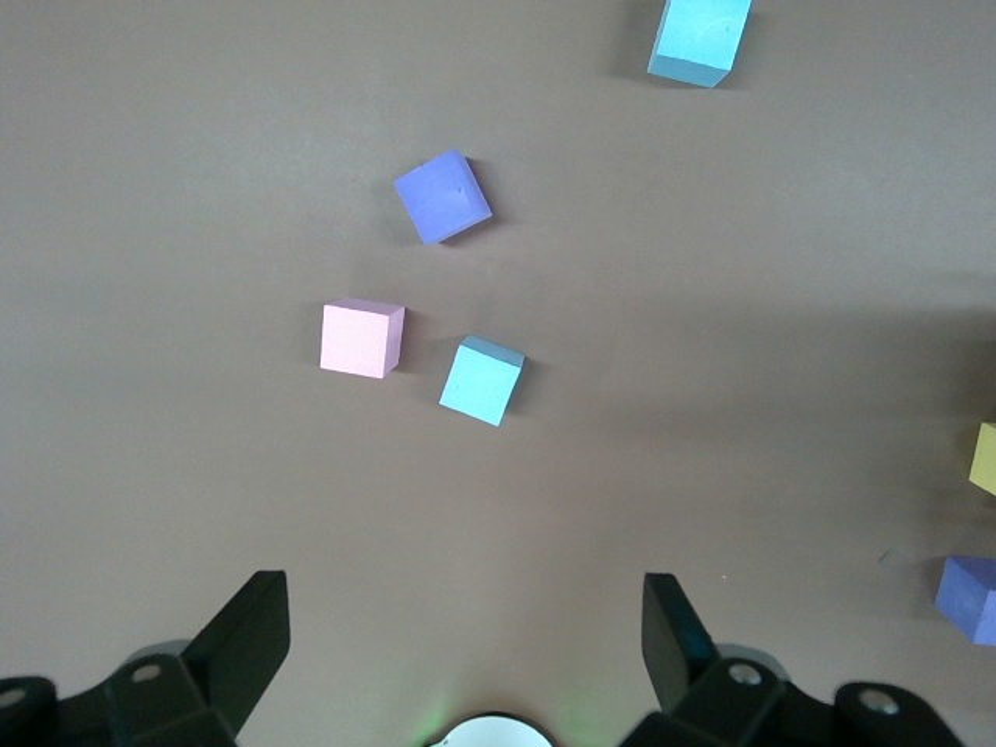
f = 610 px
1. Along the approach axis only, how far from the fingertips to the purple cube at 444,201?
0.369 m
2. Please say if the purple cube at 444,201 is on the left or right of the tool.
left
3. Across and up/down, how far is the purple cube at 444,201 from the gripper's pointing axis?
0.040 m left and 0.183 m up
